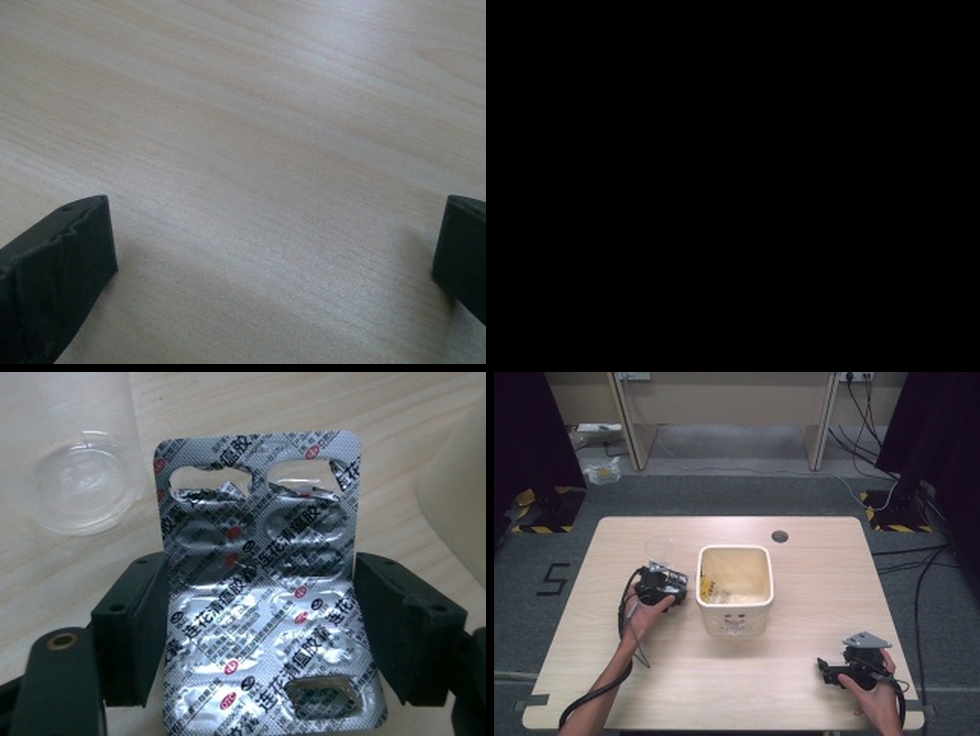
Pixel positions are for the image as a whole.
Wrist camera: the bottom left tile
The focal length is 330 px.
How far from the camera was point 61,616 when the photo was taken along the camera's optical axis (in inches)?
4.27

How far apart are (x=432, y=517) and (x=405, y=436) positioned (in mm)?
48

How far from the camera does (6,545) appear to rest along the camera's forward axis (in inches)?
4.65

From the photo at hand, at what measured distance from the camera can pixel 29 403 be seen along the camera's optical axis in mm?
151

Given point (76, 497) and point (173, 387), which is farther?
point (173, 387)

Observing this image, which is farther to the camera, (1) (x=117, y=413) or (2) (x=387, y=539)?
(1) (x=117, y=413)

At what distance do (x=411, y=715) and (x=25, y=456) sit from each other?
0.169 m

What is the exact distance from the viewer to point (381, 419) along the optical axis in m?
0.162

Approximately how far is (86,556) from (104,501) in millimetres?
24

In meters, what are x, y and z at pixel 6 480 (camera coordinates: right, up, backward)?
(-0.096, 0.030, -0.131)

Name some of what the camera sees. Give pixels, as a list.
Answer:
- silver blister pack [260, 577]

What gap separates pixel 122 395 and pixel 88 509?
0.066 m

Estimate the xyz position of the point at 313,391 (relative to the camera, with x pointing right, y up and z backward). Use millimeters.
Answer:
(36, 83, -168)

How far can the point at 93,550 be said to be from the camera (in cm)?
12.0

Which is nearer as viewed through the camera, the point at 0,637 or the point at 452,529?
the point at 0,637

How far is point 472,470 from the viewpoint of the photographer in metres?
0.110

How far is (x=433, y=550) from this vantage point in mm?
130

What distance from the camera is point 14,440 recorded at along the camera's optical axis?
140 millimetres
